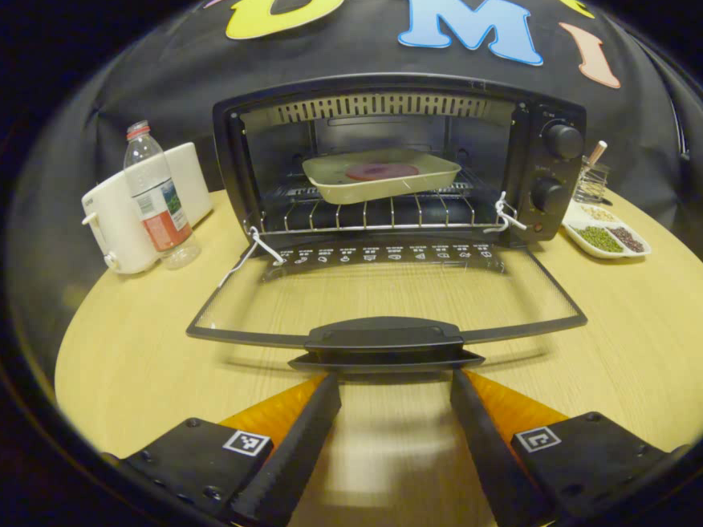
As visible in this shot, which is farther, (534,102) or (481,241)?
(481,241)

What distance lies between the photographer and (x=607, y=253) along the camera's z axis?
19.3 centimetres

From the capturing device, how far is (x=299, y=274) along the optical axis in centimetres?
26.9

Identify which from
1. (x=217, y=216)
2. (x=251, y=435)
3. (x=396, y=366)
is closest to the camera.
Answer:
(x=251, y=435)

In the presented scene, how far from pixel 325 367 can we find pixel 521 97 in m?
0.28

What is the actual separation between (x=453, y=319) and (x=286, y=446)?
0.540ft

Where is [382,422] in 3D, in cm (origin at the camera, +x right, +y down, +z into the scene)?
(1.5, 11.1, 13.0)

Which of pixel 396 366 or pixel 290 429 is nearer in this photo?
pixel 290 429

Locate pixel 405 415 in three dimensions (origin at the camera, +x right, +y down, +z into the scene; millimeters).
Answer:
(30, 107, 131)

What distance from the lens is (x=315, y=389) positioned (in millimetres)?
124

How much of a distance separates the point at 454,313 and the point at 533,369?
85 mm

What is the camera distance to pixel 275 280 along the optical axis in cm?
26.5

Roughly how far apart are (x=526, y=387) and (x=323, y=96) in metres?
0.30

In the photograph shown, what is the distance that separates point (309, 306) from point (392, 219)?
0.13 m

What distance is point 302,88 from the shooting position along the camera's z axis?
164mm

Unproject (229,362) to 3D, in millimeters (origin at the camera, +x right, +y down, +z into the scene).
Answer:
(-105, 92, 185)

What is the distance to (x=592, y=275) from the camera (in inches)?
7.61

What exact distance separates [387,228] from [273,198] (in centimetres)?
14.5

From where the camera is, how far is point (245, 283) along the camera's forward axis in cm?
26.8

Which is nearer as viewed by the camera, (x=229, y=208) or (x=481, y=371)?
(x=481, y=371)

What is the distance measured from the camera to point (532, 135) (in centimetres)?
15.6

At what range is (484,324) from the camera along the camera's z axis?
0.591 ft

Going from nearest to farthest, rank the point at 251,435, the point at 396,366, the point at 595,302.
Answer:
the point at 251,435 → the point at 396,366 → the point at 595,302
